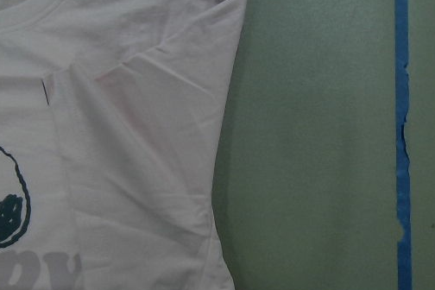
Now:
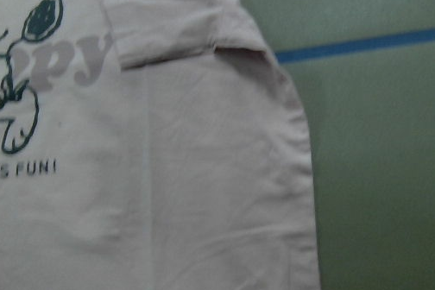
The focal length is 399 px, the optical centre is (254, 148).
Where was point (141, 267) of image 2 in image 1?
out of view
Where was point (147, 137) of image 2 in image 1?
out of view
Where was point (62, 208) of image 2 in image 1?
out of view
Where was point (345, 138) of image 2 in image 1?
out of view
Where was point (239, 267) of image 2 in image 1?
out of view
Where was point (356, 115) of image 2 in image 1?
out of view
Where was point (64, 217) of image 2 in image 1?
out of view
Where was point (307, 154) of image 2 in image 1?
out of view
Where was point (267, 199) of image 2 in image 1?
out of view
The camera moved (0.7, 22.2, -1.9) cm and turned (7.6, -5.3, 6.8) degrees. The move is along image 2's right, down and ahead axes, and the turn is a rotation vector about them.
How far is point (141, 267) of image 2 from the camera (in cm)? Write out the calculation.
In image 1: out of view, so can't triangulate
Depth by eye ≈ 26.8 cm
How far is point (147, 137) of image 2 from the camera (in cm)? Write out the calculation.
In image 1: out of view, so can't triangulate
Depth by eye ≈ 28.7 cm
